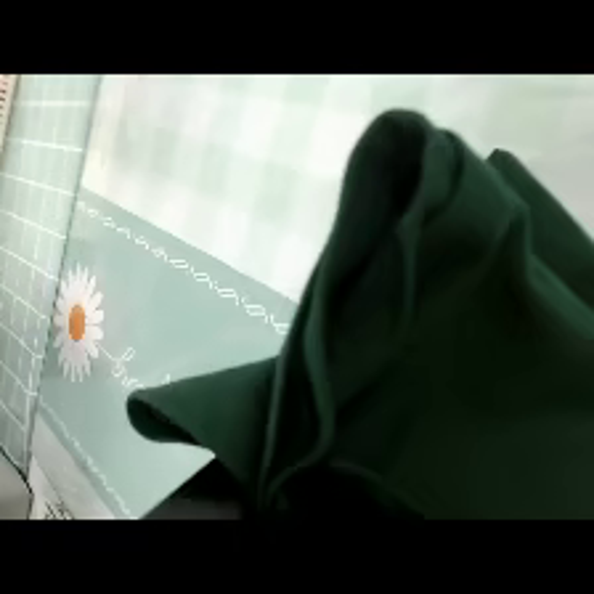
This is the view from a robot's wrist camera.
Q1. Quick one: depth of point (110, 436)? Use cm. Round it.
A1. 57 centimetres

Q2. Need depth of point (120, 407) from the camera. Use cm. Round it.
A2. 55 centimetres

Q3. depth of point (247, 200)
Use cm. Round it.
A3. 42 centimetres

